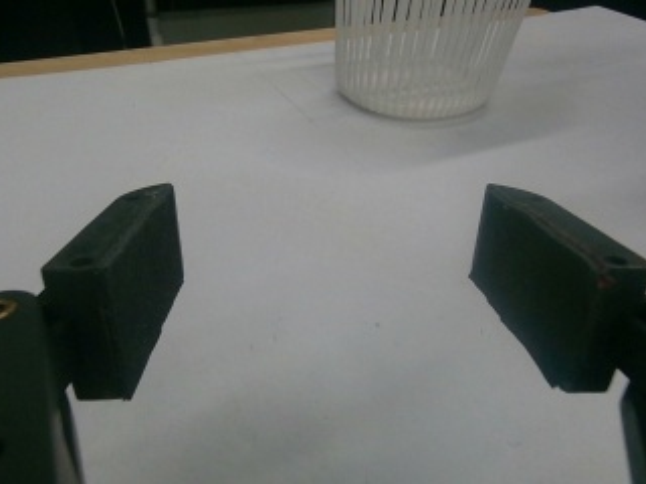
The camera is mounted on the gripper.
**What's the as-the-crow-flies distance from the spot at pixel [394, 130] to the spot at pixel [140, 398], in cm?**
~24 centimeters

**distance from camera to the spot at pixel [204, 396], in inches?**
Roughly 6 inches from the viewpoint.

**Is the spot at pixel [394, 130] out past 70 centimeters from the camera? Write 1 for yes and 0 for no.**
0

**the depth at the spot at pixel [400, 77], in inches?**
It's about 12 inches away.

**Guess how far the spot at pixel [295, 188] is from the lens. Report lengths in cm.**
It's 25 centimeters away.

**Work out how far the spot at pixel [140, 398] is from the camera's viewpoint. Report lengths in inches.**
It's 6 inches away.

